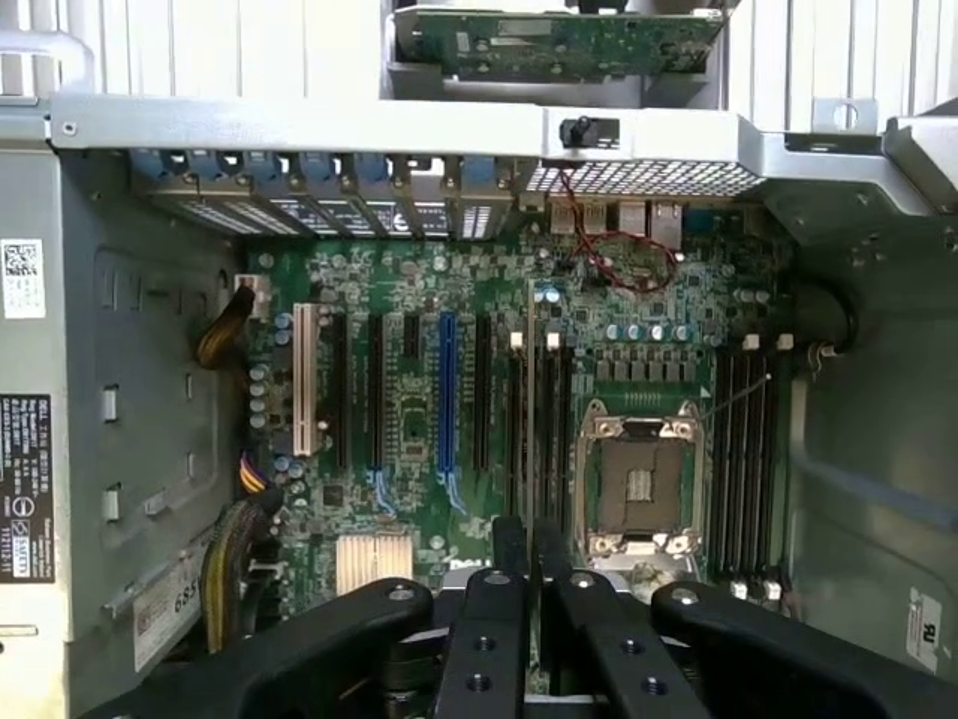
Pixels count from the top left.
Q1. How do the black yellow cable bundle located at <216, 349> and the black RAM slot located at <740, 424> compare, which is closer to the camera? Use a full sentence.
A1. Weighing the black yellow cable bundle located at <216, 349> against the black RAM slot located at <740, 424> for camera distance, the nearer is the black yellow cable bundle.

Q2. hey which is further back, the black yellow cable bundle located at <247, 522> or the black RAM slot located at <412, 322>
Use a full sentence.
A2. Out of the black yellow cable bundle located at <247, 522> and the black RAM slot located at <412, 322>, the one further from the camera is the black RAM slot.

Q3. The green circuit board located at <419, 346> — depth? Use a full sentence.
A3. The camera is separated from the green circuit board located at <419, 346> by 13.4 inches.

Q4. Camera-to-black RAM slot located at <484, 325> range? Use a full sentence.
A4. The estimated depth of the black RAM slot located at <484, 325> from the camera is 13.5 inches.

